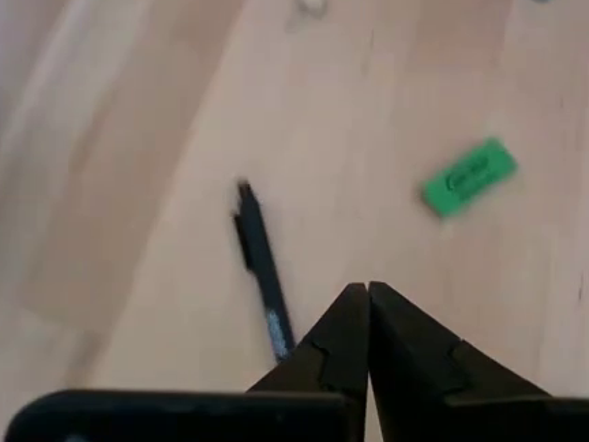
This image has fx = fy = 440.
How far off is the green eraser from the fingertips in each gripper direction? right 67mm, up 4mm, forward 117mm
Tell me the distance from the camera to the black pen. 205mm
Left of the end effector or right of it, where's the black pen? left
